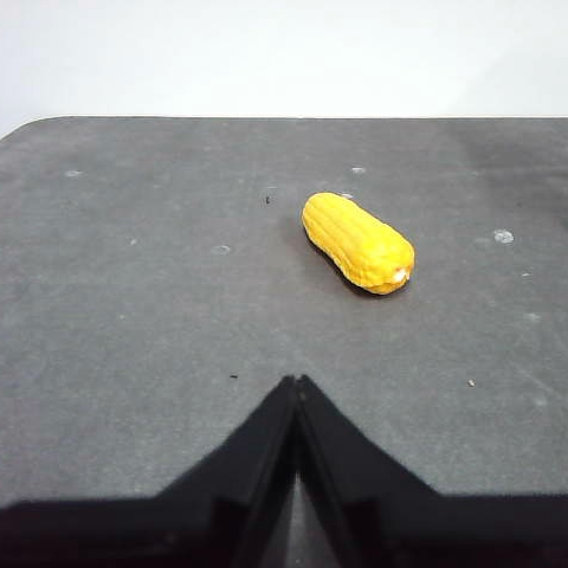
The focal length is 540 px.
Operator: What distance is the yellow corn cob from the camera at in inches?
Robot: 14.5
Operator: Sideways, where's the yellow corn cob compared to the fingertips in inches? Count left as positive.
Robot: -1.7
